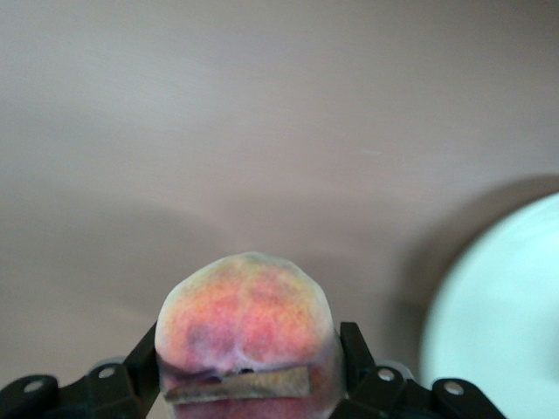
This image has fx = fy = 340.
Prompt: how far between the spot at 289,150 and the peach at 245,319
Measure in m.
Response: It's about 0.142 m.

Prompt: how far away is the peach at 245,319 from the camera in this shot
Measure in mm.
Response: I'd estimate 113 mm.

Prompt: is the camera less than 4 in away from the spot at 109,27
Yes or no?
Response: No

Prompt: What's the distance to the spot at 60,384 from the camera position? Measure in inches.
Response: 10.1 in or so.

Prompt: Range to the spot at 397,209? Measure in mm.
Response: Estimated at 235 mm.

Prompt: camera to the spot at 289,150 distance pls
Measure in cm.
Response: It's roughly 23.1 cm from the lens.

